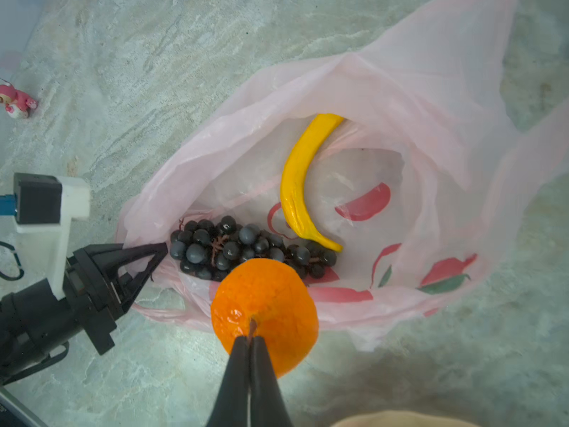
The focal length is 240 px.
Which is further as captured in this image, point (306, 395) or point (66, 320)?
point (306, 395)

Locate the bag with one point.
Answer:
(406, 111)

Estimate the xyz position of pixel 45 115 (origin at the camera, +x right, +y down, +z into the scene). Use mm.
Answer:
(-396, -153, 340)

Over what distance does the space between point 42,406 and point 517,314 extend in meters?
0.587

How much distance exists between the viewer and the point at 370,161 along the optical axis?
304mm

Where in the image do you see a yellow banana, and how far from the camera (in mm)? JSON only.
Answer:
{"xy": [300, 177], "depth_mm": 281}

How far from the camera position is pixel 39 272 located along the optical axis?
0.553 feet

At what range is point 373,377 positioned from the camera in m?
0.275

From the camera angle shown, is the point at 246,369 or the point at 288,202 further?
the point at 288,202

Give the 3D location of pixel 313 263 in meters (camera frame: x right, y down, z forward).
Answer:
(0.029, 0.053, 0.279)

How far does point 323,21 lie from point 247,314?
373 mm

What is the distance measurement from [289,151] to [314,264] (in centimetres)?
13.5

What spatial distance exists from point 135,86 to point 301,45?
250mm

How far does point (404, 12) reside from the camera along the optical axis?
0.325 metres

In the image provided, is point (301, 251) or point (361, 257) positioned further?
point (361, 257)

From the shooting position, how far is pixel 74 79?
345 millimetres

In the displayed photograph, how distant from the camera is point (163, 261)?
0.826ft

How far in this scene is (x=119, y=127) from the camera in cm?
32.9

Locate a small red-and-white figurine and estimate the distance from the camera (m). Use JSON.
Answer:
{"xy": [8, 96], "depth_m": 0.307}

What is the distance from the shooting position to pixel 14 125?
13.49 inches
